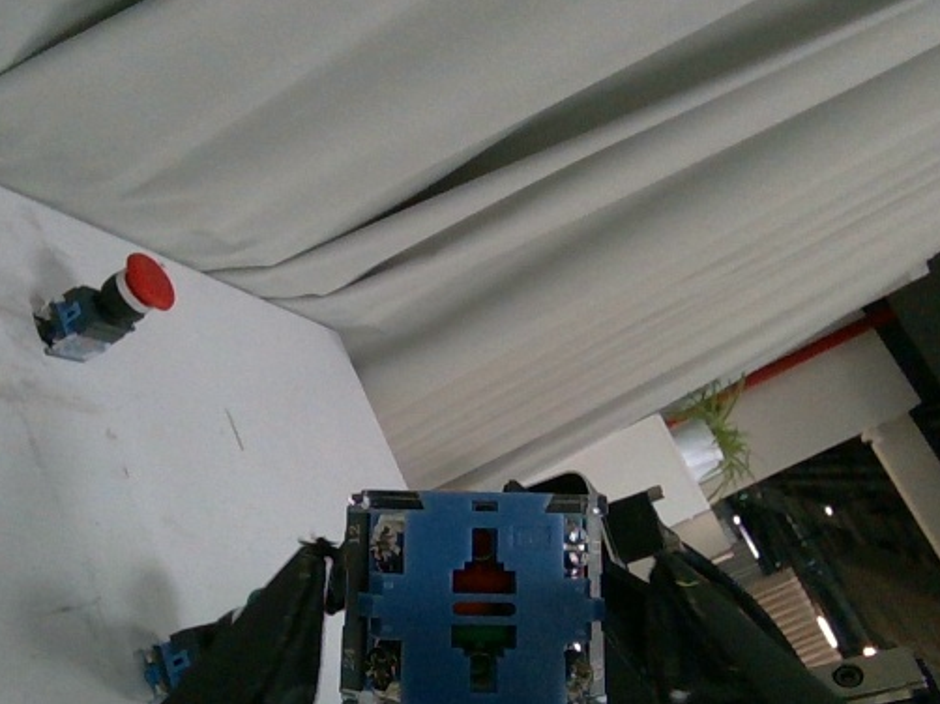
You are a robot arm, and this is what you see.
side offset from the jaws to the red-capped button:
163 millimetres left
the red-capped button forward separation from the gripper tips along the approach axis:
337 millimetres
